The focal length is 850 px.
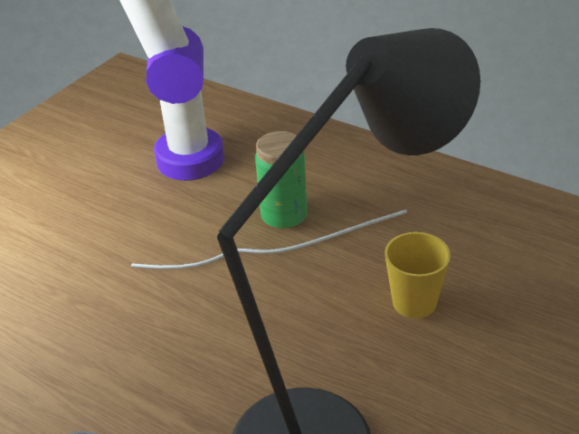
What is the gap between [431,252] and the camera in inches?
40.89

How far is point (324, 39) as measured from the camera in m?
2.87

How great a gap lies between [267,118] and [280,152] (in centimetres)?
30.0

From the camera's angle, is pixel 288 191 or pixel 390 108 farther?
pixel 288 191

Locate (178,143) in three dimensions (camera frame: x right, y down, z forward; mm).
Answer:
(-163, -108, 1259)

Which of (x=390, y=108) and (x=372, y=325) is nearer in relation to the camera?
(x=390, y=108)

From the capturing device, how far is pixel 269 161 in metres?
1.11

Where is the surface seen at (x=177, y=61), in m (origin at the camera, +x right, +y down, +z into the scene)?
(-0.151, -0.211, 1.156)

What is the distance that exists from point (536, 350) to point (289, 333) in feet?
0.96

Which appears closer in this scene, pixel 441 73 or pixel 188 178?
pixel 441 73

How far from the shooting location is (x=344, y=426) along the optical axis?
902 millimetres

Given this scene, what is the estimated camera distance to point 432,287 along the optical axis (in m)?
1.00

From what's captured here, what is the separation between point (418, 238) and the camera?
103.7 centimetres

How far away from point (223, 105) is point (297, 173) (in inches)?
14.08

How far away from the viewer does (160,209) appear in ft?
4.03

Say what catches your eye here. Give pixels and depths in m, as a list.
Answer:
- jar (291, 187): 1.133 m
- cup (416, 259): 1.054 m

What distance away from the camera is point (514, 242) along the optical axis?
3.722ft

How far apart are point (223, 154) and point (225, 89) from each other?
0.22 meters
